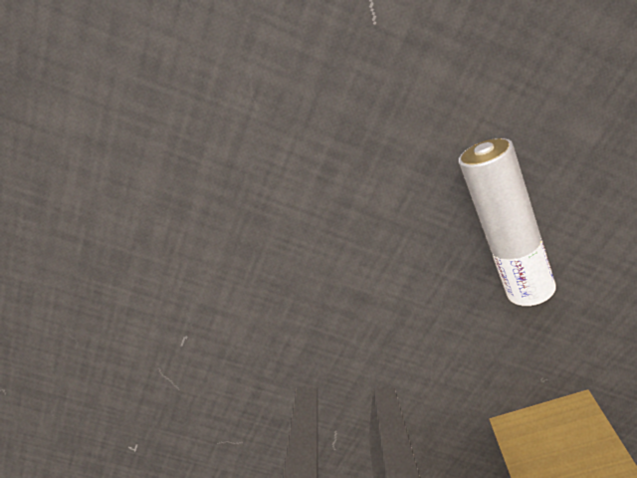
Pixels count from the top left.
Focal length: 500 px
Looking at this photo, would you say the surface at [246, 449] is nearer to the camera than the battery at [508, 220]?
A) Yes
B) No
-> B)
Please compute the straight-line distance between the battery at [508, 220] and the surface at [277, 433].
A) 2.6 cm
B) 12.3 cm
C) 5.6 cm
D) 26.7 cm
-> B)
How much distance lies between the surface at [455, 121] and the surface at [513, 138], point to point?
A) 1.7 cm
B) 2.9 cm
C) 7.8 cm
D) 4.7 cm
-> A)
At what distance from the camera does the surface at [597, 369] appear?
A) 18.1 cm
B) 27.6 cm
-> A)
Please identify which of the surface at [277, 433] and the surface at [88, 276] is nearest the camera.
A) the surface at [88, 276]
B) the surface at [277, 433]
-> A)
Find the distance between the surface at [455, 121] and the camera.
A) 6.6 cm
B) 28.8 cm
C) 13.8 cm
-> C)
